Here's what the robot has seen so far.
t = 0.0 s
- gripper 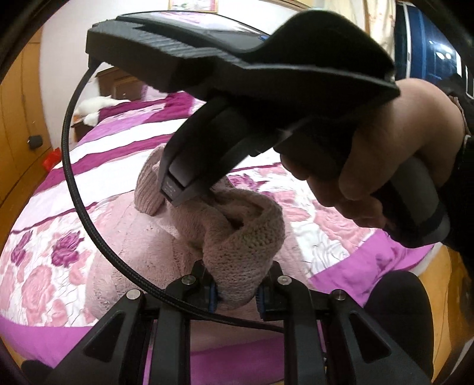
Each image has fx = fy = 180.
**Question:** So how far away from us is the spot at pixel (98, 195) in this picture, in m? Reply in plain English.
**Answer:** Approximately 0.323 meters.

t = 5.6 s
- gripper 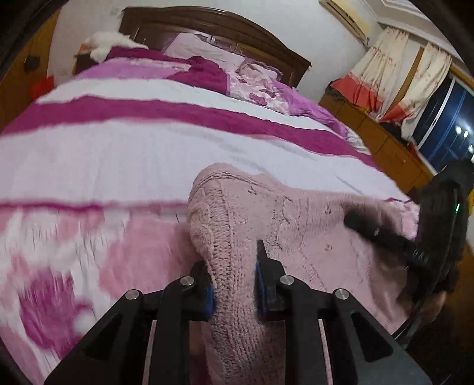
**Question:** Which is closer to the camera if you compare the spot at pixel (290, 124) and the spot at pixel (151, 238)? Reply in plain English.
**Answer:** The closer one is the spot at pixel (151, 238).

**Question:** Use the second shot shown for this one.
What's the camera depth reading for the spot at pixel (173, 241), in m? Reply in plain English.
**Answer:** Depth: 0.171 meters.

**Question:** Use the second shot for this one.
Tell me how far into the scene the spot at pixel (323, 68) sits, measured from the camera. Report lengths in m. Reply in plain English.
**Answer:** The spot at pixel (323, 68) sits about 1.674 meters away.

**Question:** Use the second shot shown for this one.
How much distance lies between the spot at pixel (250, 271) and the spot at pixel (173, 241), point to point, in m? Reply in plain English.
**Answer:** About 0.107 meters.

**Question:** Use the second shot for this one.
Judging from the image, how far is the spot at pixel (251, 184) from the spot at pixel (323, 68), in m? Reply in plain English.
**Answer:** Looks like 2.493 meters.

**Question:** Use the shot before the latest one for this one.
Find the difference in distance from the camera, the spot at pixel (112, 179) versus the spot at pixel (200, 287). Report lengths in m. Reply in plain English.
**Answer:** Something like 0.294 meters.

